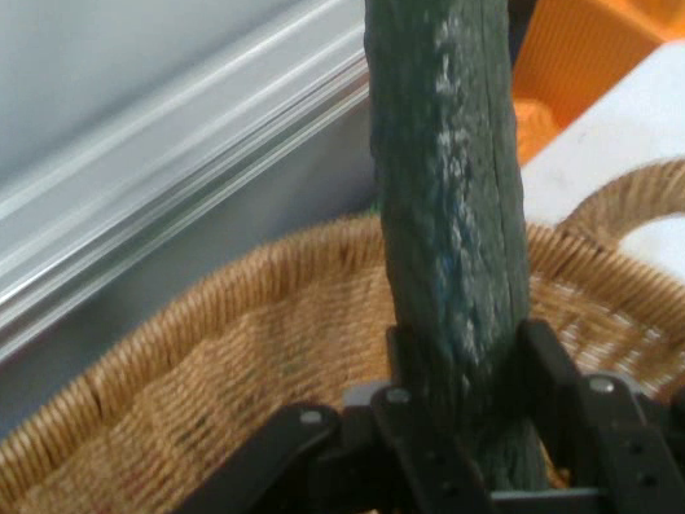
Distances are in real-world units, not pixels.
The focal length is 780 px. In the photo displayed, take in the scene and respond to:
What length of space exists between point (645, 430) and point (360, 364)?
0.648 ft

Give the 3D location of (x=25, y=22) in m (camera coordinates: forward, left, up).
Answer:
(0.388, 0.158, 0.117)

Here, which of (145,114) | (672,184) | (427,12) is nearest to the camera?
(427,12)

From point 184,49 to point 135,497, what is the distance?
0.30 meters

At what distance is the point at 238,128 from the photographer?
0.47 meters

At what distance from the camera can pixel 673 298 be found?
0.888 ft

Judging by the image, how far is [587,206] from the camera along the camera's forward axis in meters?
0.27

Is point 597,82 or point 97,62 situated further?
point 597,82

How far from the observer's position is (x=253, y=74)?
49.7 centimetres

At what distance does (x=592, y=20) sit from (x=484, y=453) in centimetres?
54.9

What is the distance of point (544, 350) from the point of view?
15.9cm

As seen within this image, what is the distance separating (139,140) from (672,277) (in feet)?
1.01

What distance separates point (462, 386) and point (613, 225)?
0.12 m

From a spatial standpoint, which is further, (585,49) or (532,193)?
(585,49)

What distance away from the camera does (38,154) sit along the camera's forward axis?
1.470 feet

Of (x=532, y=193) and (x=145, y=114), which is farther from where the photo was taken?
(x=145, y=114)

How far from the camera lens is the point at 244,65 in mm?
499

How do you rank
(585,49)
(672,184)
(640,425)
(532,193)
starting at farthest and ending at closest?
(585,49)
(532,193)
(672,184)
(640,425)

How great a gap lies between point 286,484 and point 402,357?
0.168 ft

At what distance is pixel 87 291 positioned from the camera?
44.3cm

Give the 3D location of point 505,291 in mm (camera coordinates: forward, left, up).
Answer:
(171, -35, -8)

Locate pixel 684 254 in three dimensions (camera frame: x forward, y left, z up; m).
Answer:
(0.392, -0.168, 0.001)

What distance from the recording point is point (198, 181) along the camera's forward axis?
460mm
